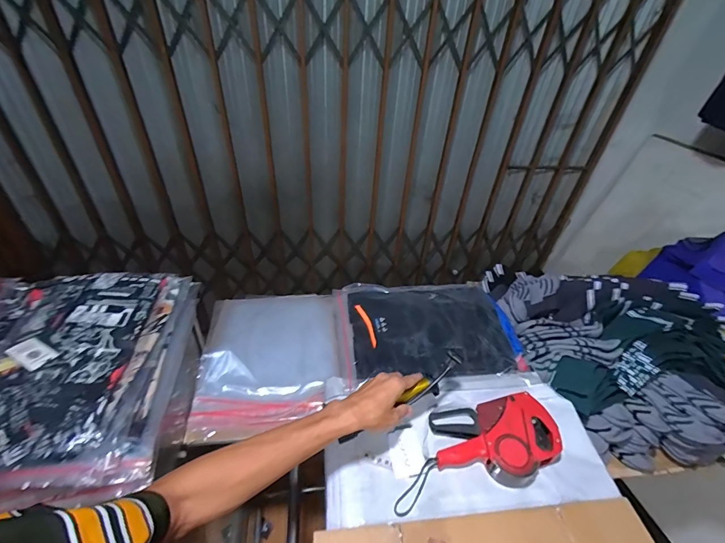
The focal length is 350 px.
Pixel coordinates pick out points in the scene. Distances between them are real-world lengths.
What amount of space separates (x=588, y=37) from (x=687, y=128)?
50.7 centimetres

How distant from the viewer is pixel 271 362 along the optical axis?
34.31 inches

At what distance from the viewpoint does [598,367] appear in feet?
2.271

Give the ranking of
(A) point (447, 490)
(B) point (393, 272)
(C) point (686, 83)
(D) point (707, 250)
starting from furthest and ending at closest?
(B) point (393, 272)
(C) point (686, 83)
(D) point (707, 250)
(A) point (447, 490)

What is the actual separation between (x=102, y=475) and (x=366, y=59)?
58.35 inches

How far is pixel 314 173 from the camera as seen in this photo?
1697 mm

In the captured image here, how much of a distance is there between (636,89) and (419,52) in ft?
2.970

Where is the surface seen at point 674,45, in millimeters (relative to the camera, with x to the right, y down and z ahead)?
(1123, -815, 1251)

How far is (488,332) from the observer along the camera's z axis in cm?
80.5

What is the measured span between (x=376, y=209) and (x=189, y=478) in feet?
4.974

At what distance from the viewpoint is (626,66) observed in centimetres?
143.1

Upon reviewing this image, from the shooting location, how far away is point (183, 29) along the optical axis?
49.70 inches

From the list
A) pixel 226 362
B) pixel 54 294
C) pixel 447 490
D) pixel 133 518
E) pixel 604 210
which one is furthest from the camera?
pixel 604 210

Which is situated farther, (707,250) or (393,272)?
(393,272)

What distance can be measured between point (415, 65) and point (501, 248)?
1.065 metres

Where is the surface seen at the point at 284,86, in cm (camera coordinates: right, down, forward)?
(-32.9, -77.9, 145.8)

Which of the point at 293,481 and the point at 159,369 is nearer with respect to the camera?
the point at 159,369

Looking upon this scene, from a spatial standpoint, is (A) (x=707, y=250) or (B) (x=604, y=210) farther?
(B) (x=604, y=210)

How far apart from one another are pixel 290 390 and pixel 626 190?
1593 millimetres

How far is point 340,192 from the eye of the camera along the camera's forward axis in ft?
5.736

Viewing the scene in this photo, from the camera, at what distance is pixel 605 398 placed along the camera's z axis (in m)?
0.709

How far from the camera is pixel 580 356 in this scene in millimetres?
729

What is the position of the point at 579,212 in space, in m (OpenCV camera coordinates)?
(1.083, -0.292, 1.731)
